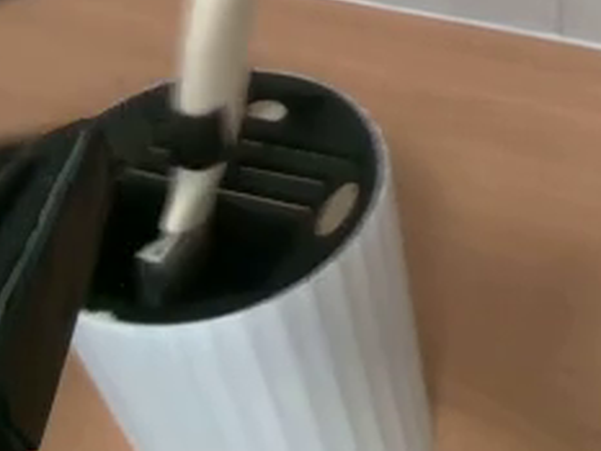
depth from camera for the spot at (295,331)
roughly 0.298 meters
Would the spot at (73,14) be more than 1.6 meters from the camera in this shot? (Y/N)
N
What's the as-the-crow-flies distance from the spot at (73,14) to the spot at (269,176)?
roughly 0.664 meters
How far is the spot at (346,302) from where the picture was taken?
roughly 0.309 meters
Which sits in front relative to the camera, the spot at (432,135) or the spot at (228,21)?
the spot at (228,21)
